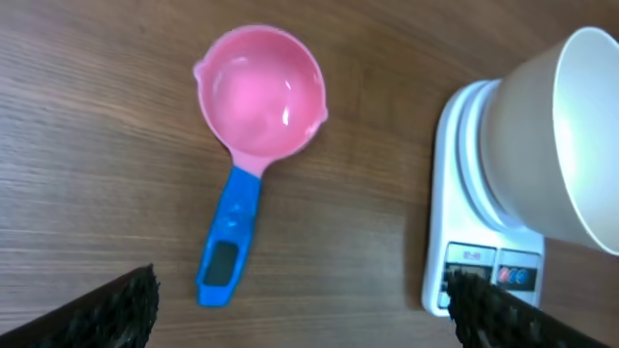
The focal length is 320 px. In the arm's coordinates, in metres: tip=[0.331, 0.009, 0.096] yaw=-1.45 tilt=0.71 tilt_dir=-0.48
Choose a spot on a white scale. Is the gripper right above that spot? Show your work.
White scale: at (473, 261)
Where the gripper would land: (235, 249)
Offset right in the image ~ 0.206 m
Offset up in the image ~ -0.020 m
Image right, in the arm's axes = (cos(yaw), sin(yaw)) = (cos(-1.45), sin(-1.45)) = (0.121, -0.993)
Image up, in the arm's axes = (-sin(yaw), cos(yaw)) = (0.993, 0.121)
Move = offset right * image right + offset up * image up = 0.206 * (0.121, -0.993) + (-0.020) * (0.993, 0.121) = (0.005, -0.207) m
Goal = tip + move = (0.331, 0.009) + (0.005, -0.207) = (0.336, -0.198) m
Distance to move = sqrt(0.005**2 + (-0.207)**2) = 0.207 m
Lined up (within 0.02 m)? 0.207 >= 0.02, so no
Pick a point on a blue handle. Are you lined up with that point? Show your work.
Blue handle: at (230, 237)
Where the gripper would land: (235, 249)
Offset right in the image ~ -0.003 m
Offset up in the image ~ 0.007 m
Image right, in the arm's axes = (cos(yaw), sin(yaw)) = (cos(-1.45), sin(-1.45)) = (0.121, -0.993)
Image up, in the arm's axes = (-sin(yaw), cos(yaw)) = (0.993, 0.121)
Move = offset right * image right + offset up * image up = -0.003 * (0.121, -0.993) + 0.007 * (0.993, 0.121) = (0.007, 0.004) m
Goal = tip + move = (0.331, 0.009) + (0.007, 0.004) = (0.338, 0.013) m
Distance to move = sqrt(0.007**2 + 0.004**2) = 0.008 m
Lined up (within 0.02 m)? 0.008 < 0.02, so yes
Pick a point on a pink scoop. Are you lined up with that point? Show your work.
Pink scoop: at (259, 92)
Where the gripper would land: (235, 249)
Offset right in the image ~ 0.014 m
Offset up in the image ~ 0.099 m
Image right, in the arm's axes = (cos(yaw), sin(yaw)) = (cos(-1.45), sin(-1.45)) = (0.121, -0.993)
Image up, in the arm's axes = (-sin(yaw), cos(yaw)) = (0.993, 0.121)
Move = offset right * image right + offset up * image up = 0.014 * (0.121, -0.993) + 0.099 * (0.993, 0.121) = (0.100, -0.002) m
Goal = tip + move = (0.331, 0.009) + (0.100, -0.002) = (0.431, 0.007) m
Distance to move = sqrt(0.100**2 + (-0.002)**2) = 0.100 m
Lined up (within 0.02 m)? 0.100 >= 0.02, so no
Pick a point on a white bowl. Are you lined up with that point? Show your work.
White bowl: at (571, 136)
Where the gripper would land: (235, 249)
Offset right in the image ~ 0.317 m
Offset up in the image ~ 0.097 m
Image right, in the arm's axes = (cos(yaw), sin(yaw)) = (cos(-1.45), sin(-1.45)) = (0.121, -0.993)
Image up, in the arm's axes = (-sin(yaw), cos(yaw)) = (0.993, 0.121)
Move = offset right * image right + offset up * image up = 0.317 * (0.121, -0.993) + 0.097 * (0.993, 0.121) = (0.135, -0.303) m
Goal = tip + move = (0.331, 0.009) + (0.135, -0.303) = (0.466, -0.294) m
Distance to move = sqrt(0.135**2 + (-0.303)**2) = 0.332 m
Lined up (within 0.02 m)? 0.332 >= 0.02, so no
